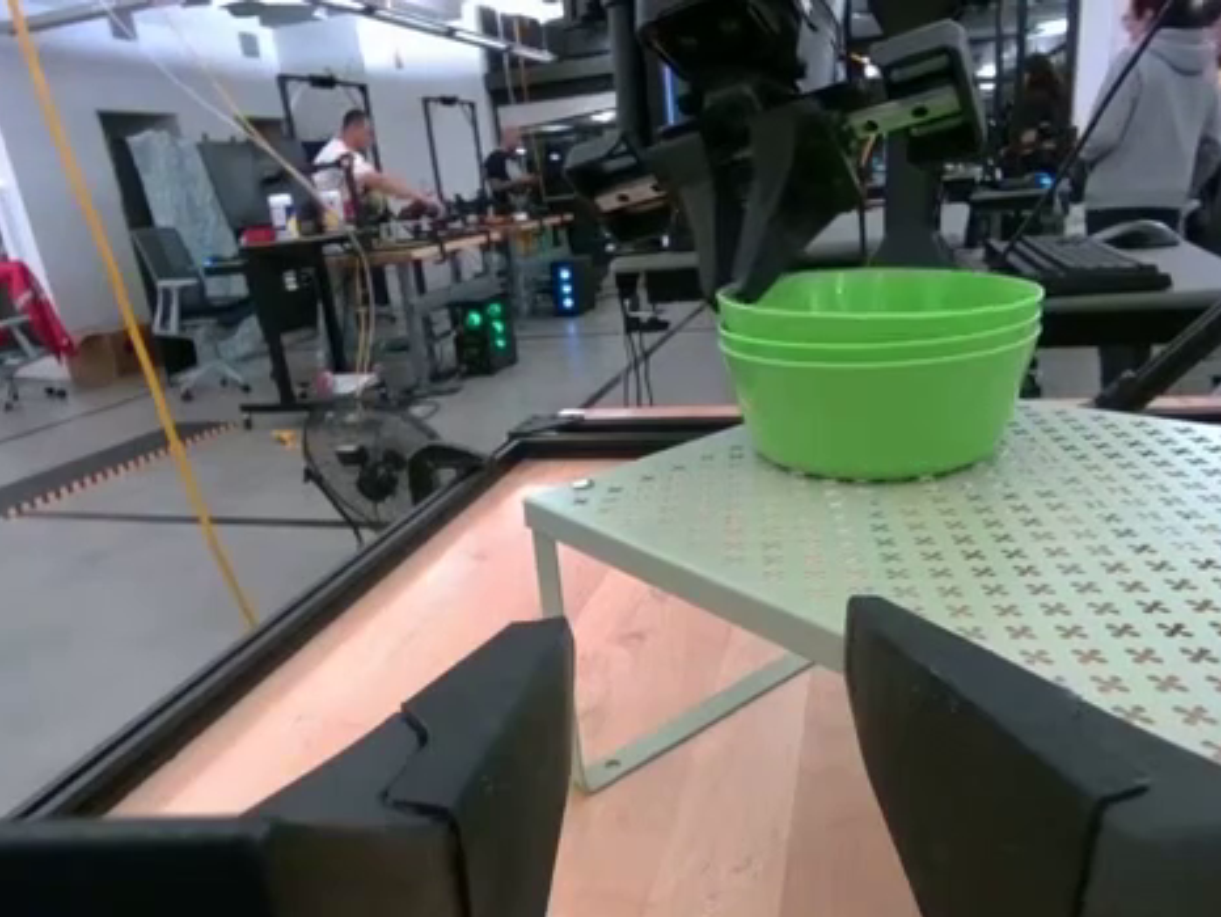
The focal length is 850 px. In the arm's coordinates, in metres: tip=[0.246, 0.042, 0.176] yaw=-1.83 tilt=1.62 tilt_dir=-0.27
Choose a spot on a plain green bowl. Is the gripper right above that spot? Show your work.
Plain green bowl: at (852, 420)
Spot straight below the gripper: below the image
Offset right in the image: about 0.066 m
Offset up in the image: about 0.181 m
Image right, in the arm's axes = (cos(yaw), sin(yaw)) = (cos(-1.83), sin(-1.83)) = (-0.256, -0.967)
Image up, in the arm's axes = (-sin(yaw), cos(yaw)) = (0.967, -0.256)
Move = offset right * image right + offset up * image up = 0.066 * (-0.256, -0.967) + 0.181 * (0.967, -0.256) = (0.158, -0.110) m
Target = tip + move = (0.246, 0.042) + (0.158, -0.110) = (0.404, -0.068) m
Distance to move = sqrt(0.158^2 + (-0.110)^2) = 0.193 m
Lined up (within 0.02 m)? 0.193 >= 0.02, so no
